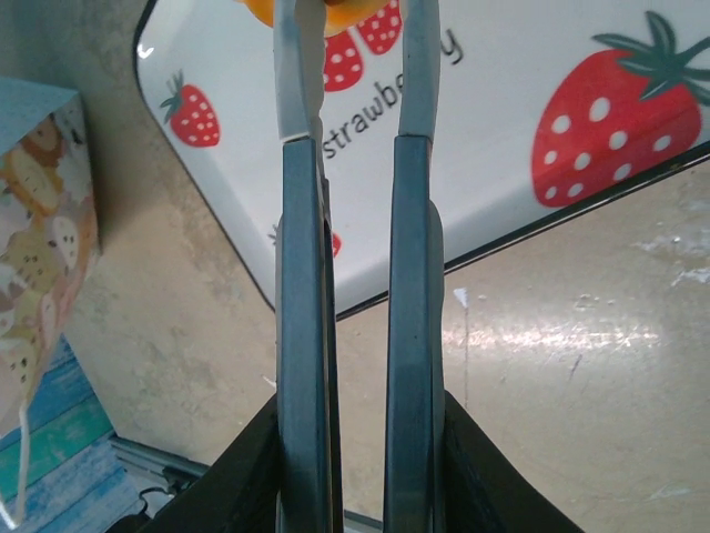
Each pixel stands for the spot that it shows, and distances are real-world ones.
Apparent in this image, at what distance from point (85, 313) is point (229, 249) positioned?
0.409 metres

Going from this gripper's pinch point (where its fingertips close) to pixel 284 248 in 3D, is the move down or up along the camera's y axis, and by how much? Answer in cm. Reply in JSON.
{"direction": "up", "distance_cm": 3.6}

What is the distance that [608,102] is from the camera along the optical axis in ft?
0.622

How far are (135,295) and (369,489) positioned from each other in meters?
0.357

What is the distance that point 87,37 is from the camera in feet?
1.281

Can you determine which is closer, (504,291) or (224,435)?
(504,291)

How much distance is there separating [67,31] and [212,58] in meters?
0.205

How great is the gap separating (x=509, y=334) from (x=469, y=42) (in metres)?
0.165

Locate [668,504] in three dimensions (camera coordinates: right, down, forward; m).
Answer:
(0.181, 0.139, 0.249)

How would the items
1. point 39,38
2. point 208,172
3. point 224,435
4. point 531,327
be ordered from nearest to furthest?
point 531,327 → point 208,172 → point 39,38 → point 224,435

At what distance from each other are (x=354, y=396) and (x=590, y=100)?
0.279m

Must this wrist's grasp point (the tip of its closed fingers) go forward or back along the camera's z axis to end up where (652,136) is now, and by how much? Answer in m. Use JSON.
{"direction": "forward", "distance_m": 0.087}

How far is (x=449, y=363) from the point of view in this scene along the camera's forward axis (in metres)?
0.299

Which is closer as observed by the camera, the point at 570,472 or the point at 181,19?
the point at 570,472

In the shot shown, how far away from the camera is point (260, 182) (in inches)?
13.04

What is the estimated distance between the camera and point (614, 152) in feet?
0.634

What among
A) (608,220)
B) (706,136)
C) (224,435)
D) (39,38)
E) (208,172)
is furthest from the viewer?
(224,435)

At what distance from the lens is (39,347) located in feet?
1.037

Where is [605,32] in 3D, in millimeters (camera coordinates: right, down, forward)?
(105, -97, 181)

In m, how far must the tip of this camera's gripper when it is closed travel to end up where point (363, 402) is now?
0.285

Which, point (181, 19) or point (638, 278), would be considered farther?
point (181, 19)

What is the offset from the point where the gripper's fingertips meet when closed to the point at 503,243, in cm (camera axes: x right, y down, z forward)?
(7.6, -4.3, 13.2)

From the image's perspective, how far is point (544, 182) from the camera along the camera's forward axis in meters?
0.216

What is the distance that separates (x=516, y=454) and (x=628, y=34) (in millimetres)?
256

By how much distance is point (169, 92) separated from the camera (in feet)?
1.138

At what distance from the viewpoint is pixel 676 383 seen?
0.727 feet

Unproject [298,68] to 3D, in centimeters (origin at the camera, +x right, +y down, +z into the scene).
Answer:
(-1.1, -4.0, 8.9)
